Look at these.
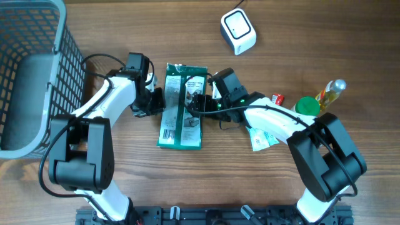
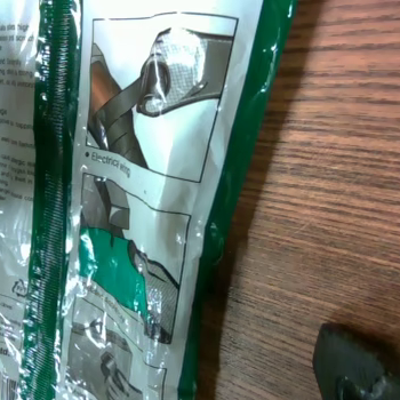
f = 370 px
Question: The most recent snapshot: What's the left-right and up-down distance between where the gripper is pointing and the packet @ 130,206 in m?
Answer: left 0.005 meters, up 0.028 meters

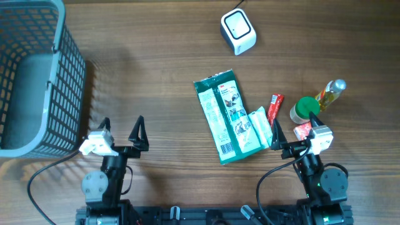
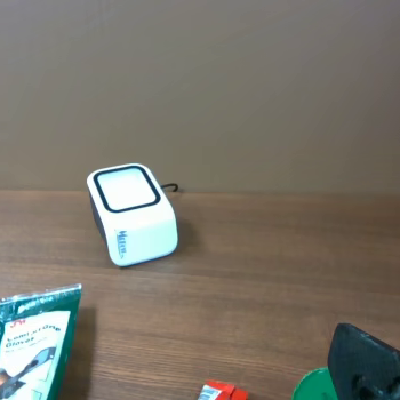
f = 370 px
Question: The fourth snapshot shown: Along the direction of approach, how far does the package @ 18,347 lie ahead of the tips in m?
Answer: 0.162 meters

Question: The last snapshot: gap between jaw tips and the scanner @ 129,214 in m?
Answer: 0.352 meters

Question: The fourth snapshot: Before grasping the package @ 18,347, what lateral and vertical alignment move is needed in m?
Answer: left 0.113 meters, down 0.170 meters

